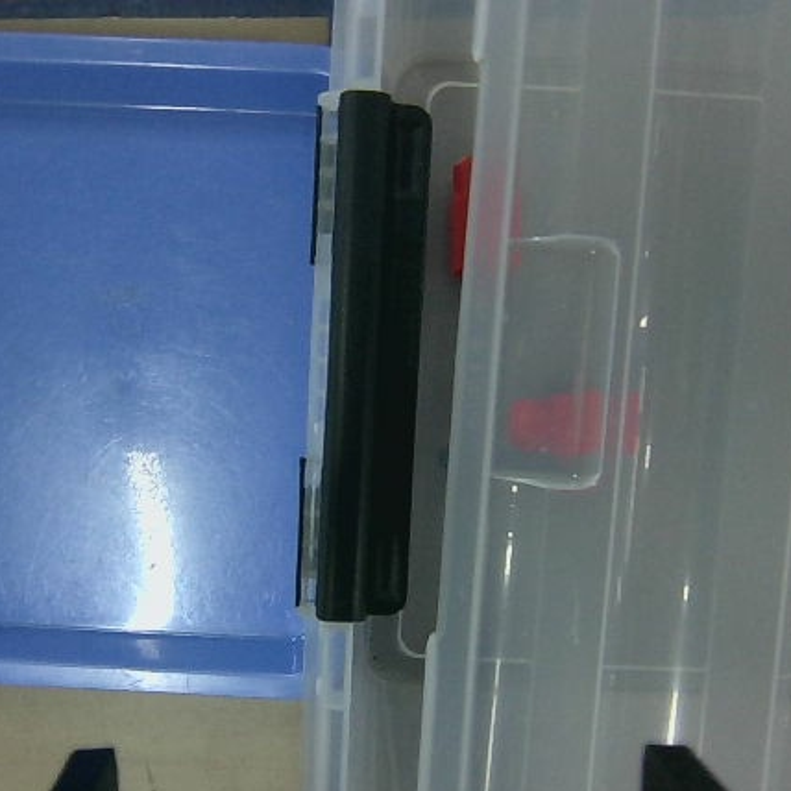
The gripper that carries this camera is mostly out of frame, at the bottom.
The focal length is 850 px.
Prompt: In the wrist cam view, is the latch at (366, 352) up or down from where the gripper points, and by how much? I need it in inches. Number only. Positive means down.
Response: -3.0

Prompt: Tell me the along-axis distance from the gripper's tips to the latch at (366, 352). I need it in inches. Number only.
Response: 5.4

